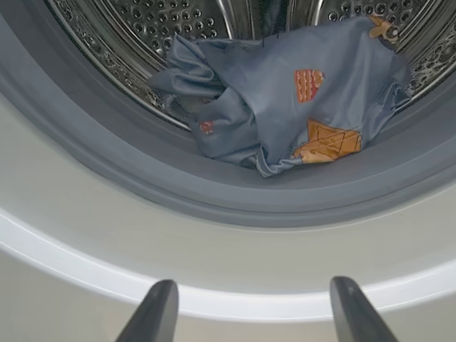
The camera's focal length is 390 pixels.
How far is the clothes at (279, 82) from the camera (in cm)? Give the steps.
True size ≈ 8.4 cm
Opposite edges: (275, 35), (289, 169)
Size in pixels = √((289 − 275)² + (169 − 35)²) = 135 px
Distance = focal length × true size ÷ size in pixels = 390 × 8.4 ÷ 135 = 24.3 cm
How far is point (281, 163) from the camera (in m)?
0.257
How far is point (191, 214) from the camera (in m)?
0.254
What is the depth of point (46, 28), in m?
0.206
